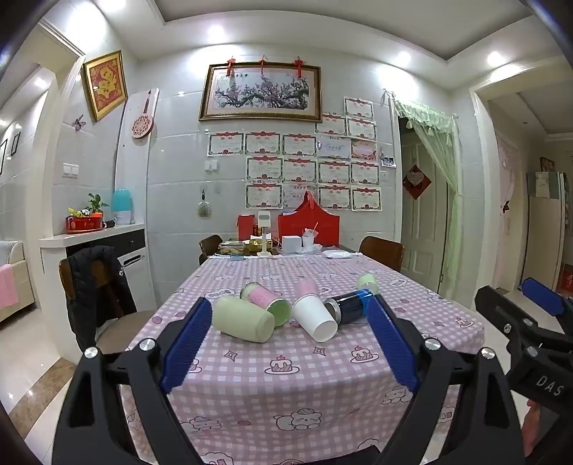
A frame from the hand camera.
Input: Which has the larger distance to the camera, the pink cup located at (305, 288) or the white paper cup located at (311, 313)?
A: the pink cup B: the white paper cup
Output: A
Input: Estimate the real-world distance between the white paper cup located at (311, 313) and the pink cup located at (305, 288).
A: 140 mm B: 81 mm
Output: A
Input: Let's figure out how wide the white paper cup located at (311, 313) is.
A: 116 mm B: 58 mm
Output: B
